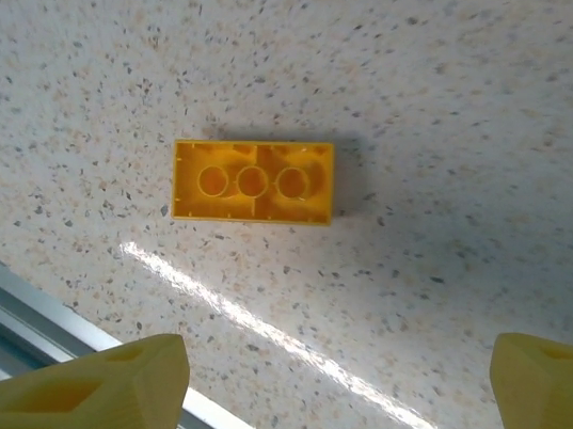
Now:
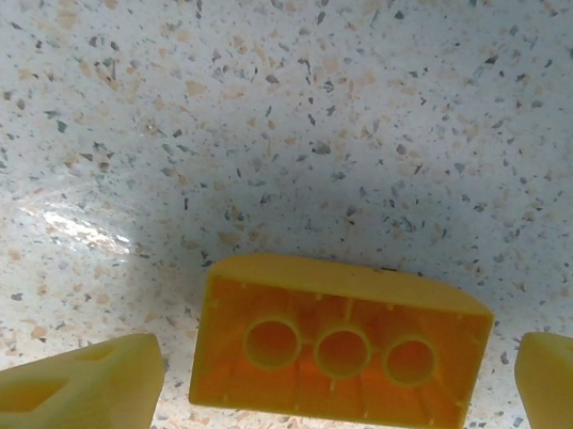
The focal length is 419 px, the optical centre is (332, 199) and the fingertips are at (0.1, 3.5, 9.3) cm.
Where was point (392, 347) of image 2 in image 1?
[279, 175]
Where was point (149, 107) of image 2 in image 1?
[172, 59]
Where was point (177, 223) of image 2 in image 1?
[180, 123]
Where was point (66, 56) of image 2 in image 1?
[136, 35]
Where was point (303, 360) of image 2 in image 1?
[233, 187]
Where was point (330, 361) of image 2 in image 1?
[246, 189]
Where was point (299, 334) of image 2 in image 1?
[226, 173]
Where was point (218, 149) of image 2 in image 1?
[204, 81]
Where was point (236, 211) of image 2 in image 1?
[212, 116]
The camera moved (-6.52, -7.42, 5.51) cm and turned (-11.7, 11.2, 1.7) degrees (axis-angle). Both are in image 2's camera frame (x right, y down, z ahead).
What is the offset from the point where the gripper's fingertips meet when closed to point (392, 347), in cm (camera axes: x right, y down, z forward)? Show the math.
Match in image 1: (279, 175)
Lens distortion: small
Without the rotation = (279, 175) rotated by (11.7, -11.2, -1.7) degrees = (187, 86)
Disparity in y = 86 - 347 = -261 px
Pixels from centre = 86 - 199 = -113 px
Depth = (focal length * move down - pixels from centre * move ahead) / disparity = (419 * (-7.42) - (-113) * 5.51) / (-261) = (-3108.98 - (-622.63)) / (-261) = -2486.35 / (-261) = 9.5 cm
Right of the camera = (x - centre x) * depth / focal length = (392 - 332) * 9.5 / 419 = 1.4 cm
Down from the camera = (y - centre y) * depth / focal length = (347 - 199) * 9.5 / 419 = 3.4 cm
From the fingertips = (right, down, depth) - fingertips = (1.4, 3.4, 9.5) - (0.1, 3.5, 9.3) = (1.3, -0.1, 0.2) cm
Between the fingers? yes
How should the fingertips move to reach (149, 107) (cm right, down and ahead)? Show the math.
Match in image 1: (172, 59)
Lens distortion: small
Without the rotation = (172, 59) rotated by (11.7, -11.2, -1.7) degrees = (39, -60)
Disparity in y = -60 - 107 = -167 px
Pixels from centre = -60 - 199 = -259 px
Depth = (focal length * move down - pixels from centre * move ahead) / disparity = (419 * (-7.42) - (-259) * 5.51) / (-167) = (-3108.98 - (-1427.09)) / (-167) = -1681.89 / (-167) = 10.1 cm
Right of the camera = (x - centre x) * depth / focal length = (149 - 332) * 10.1 / 419 = -4.4 cm
Down from the camera = (y - centre y) * depth / focal length = (107 - 199) * 10.1 / 419 = -2.2 cm
From the fingertips = (right, down, depth) - fingertips = (-4.4, -2.2, 10.1) - (0.1, 3.5, 9.3) = (-4.5, -5.7, 0.8) cm
Between the fingers? no
